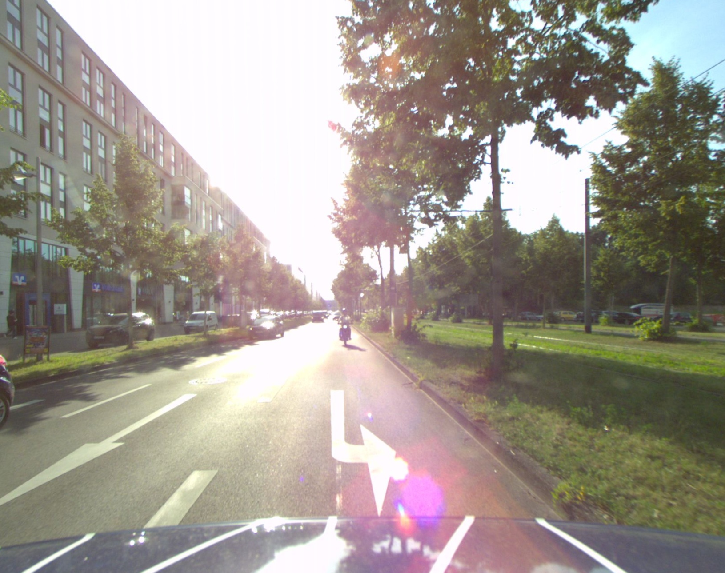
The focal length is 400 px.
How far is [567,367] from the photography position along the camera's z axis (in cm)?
1078

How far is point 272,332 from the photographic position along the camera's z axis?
25.4 m

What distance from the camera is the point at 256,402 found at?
7.49 meters

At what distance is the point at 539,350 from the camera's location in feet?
50.8

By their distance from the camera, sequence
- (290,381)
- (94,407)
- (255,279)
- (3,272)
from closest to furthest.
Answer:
(94,407) < (290,381) < (3,272) < (255,279)

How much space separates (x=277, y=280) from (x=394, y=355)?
36.7m

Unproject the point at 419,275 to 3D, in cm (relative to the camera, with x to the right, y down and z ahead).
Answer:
(801, -144, 5933)

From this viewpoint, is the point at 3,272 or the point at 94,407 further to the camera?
the point at 3,272

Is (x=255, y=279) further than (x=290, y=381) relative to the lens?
Yes

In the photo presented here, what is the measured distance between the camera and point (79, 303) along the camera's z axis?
32547 millimetres

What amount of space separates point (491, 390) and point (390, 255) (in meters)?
15.1

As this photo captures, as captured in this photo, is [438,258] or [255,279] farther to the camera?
[438,258]

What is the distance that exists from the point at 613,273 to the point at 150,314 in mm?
51160

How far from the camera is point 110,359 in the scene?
13.5 m

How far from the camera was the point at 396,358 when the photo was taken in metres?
12.2

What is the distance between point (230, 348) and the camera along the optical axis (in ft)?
63.8

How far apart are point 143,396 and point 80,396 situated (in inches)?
63.4

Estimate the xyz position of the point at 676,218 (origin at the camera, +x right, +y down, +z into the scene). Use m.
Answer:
(11.50, -2.44, 16.10)

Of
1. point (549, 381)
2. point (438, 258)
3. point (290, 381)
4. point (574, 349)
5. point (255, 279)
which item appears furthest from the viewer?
point (438, 258)

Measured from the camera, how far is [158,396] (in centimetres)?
820

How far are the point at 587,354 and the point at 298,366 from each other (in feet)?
32.4

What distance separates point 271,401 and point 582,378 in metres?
6.96

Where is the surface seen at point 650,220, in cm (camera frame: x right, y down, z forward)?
(1152, -260, 1747)
